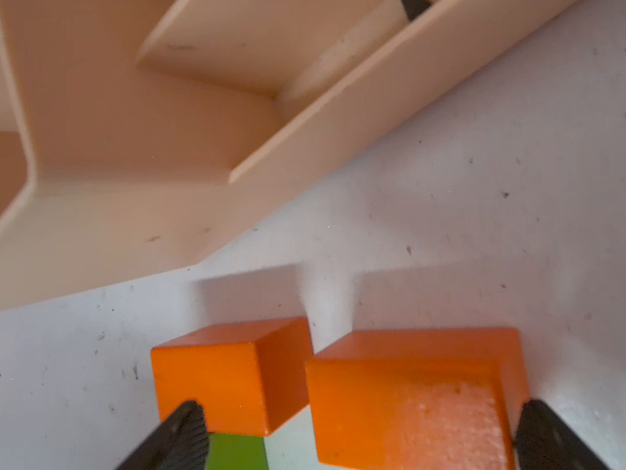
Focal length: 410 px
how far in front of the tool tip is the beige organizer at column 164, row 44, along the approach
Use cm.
Approximately 4.2 centimetres.

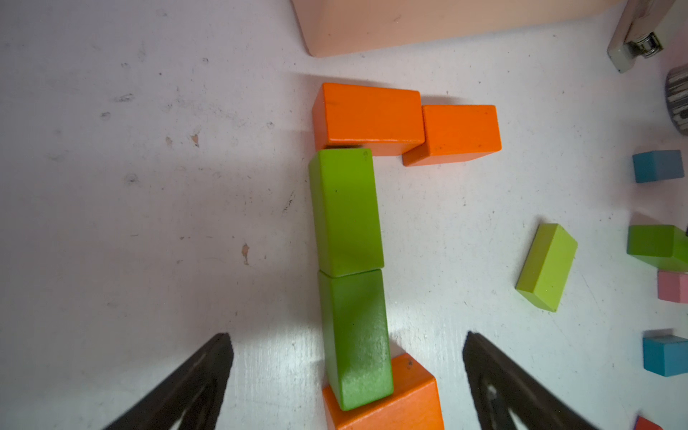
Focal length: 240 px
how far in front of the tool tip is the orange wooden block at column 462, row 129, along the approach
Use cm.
Approximately 9.0 centimetres.

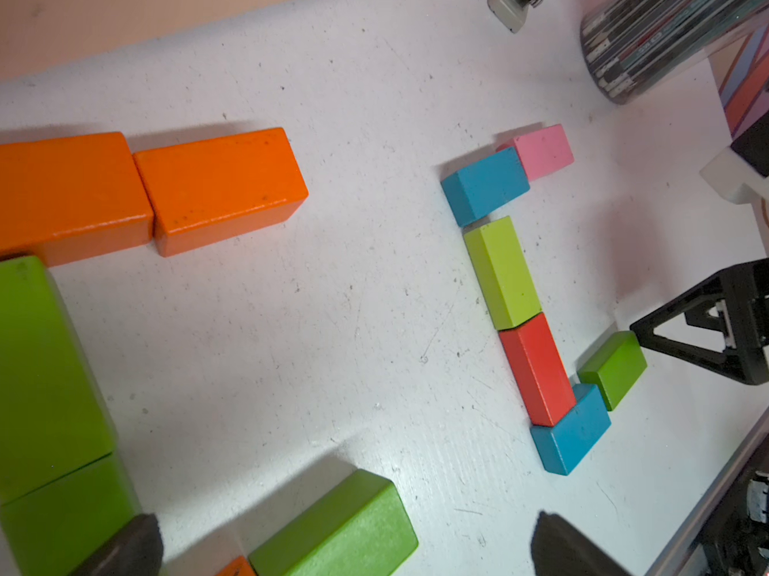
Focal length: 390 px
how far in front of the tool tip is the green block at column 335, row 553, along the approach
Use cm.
Approximately 2.8 centimetres.

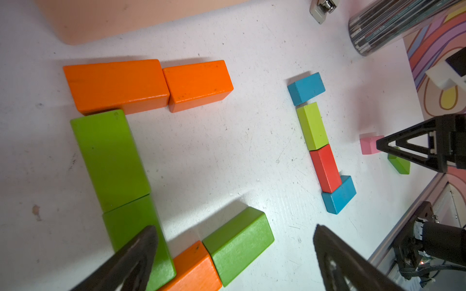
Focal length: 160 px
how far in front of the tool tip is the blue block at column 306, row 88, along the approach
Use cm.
Approximately 17.1 centimetres.

